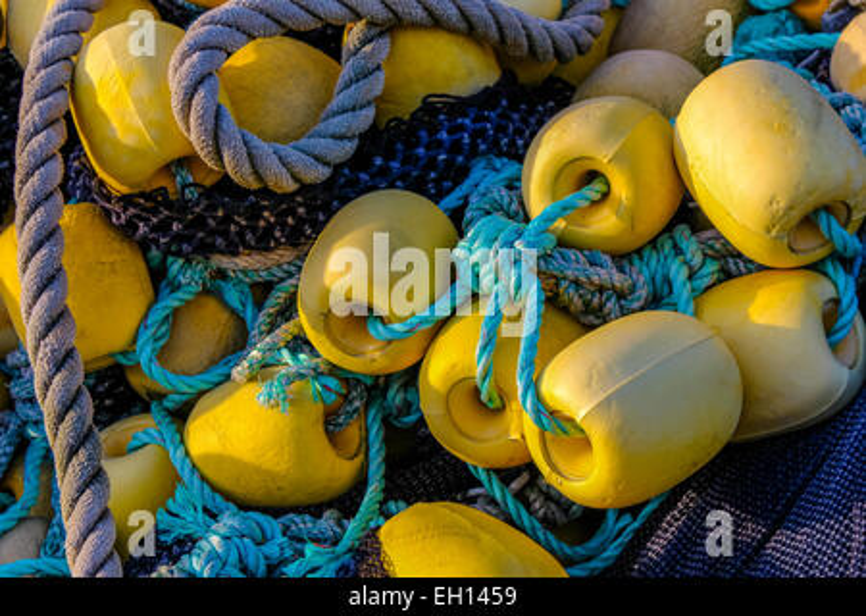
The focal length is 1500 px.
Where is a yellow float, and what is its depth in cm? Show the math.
Location: (636, 409)
Edges: (545, 476), (724, 343)
Size in the image = sqrt((724 - 545)^2 + (476 - 343)^2) = 223 px
Actual size ≈ 12.5 cm
Depth = focal length * actual size / size in the image = 1500 * 12.5 / 223 = 84.1 cm
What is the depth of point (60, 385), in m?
0.904
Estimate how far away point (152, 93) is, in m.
0.938
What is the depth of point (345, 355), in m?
0.928
